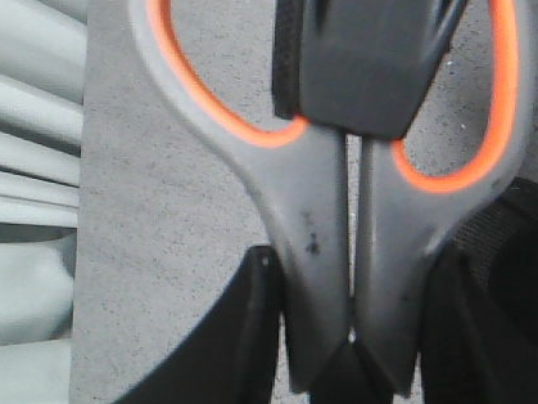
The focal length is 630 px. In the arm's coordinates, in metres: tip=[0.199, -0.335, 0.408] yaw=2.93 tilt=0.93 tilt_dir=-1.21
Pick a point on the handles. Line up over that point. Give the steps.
Handles: pixel (500, 66)
Where the gripper would land: (354, 297)
Offset right in the image ≈ 0.032 m
Offset up in the image ≈ 0.038 m
Image right, in the arm's axes = (cos(yaw), sin(yaw)) = (cos(2.93), sin(2.93)) = (-0.978, 0.210)
Image up, in the arm's axes = (-sin(yaw), cos(yaw)) = (-0.210, -0.978)
Move = offset right × image right + offset up × image up = 0.032 × (-0.978, 0.210) + 0.038 × (-0.210, -0.978) = (-0.039, -0.030) m
Goal = tip + move = (0.199, -0.335) + (-0.039, -0.030) = (0.160, -0.365) m
Distance to move = √((-0.039)² + (-0.030)²) = 0.049 m
Already lined up (within 0.02 m)? 0.049 ≥ 0.02, so no
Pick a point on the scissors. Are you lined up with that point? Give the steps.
Scissors: pixel (331, 221)
Where the gripper would land: (354, 297)
Offset right in the image ≈ 0.007 m (as if seen from straight overhead; perspective puts the point's pixel left of the landing spot)
Offset up in the image ≈ 0.011 m
Image right, in the arm's axes = (cos(yaw), sin(yaw)) = (cos(2.93), sin(2.93)) = (-0.978, 0.210)
Image up, in the arm's axes = (-sin(yaw), cos(yaw)) = (-0.210, -0.978)
Move = offset right × image right + offset up × image up = 0.007 × (-0.978, 0.210) + 0.011 × (-0.210, -0.978) = (-0.009, -0.009) m
Goal = tip + move = (0.199, -0.335) + (-0.009, -0.009) = (0.190, -0.344) m
Distance to move = √((-0.009)² + (-0.009)²) = 0.013 m
Lined up (within 0.02 m)? 0.013 < 0.02, so yes
